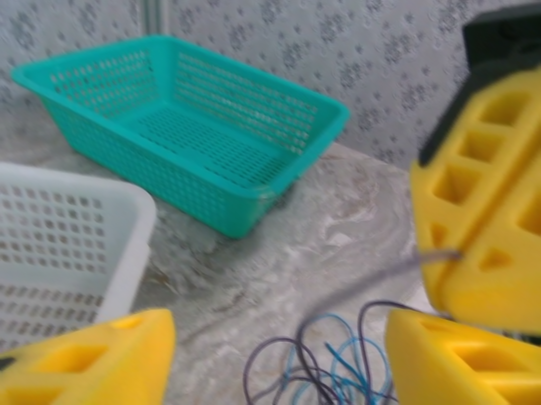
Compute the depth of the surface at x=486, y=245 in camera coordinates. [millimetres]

about 74 millimetres

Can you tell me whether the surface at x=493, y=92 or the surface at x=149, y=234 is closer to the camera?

the surface at x=493, y=92

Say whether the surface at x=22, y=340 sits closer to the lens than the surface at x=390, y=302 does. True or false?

true

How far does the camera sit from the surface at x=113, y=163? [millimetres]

about 404 millimetres

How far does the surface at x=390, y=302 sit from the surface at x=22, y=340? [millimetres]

about 342 millimetres

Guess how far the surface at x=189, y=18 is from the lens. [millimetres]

about 654 millimetres

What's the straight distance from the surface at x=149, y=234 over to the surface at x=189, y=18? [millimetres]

about 575 millimetres

